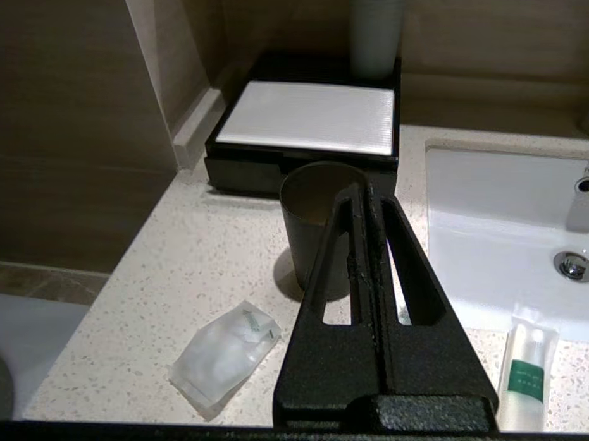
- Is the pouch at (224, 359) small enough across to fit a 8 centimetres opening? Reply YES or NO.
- YES.
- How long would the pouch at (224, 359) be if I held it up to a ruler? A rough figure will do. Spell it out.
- Nine centimetres.
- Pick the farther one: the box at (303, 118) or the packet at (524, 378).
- The box.
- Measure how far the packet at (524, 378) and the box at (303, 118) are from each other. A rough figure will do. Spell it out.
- Thirty-four centimetres.
